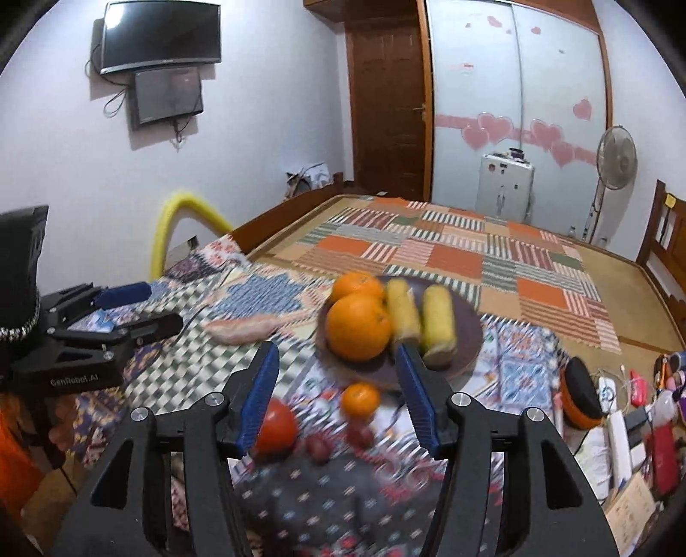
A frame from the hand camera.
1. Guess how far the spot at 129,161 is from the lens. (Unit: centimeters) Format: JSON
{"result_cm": 84.5}
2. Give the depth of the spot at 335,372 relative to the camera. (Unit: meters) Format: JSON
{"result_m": 0.271}
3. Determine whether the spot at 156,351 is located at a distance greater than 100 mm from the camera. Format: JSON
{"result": true}
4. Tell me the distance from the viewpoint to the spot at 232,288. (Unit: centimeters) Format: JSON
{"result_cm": 41.2}
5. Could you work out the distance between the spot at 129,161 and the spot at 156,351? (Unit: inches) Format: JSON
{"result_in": 43.7}
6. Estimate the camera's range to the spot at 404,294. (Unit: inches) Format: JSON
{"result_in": 12.0}
